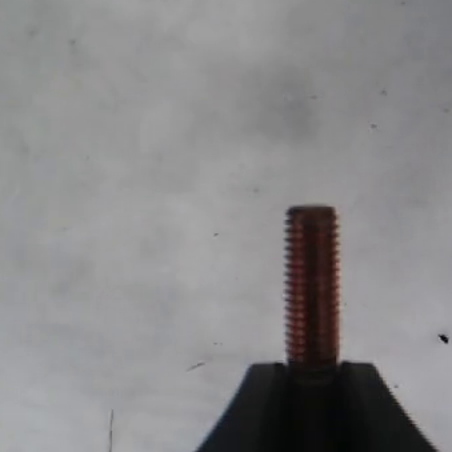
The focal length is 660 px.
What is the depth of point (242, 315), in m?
0.240
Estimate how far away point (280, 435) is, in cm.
9.7
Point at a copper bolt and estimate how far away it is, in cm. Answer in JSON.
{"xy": [311, 226], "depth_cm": 11.1}
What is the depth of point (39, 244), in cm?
22.7
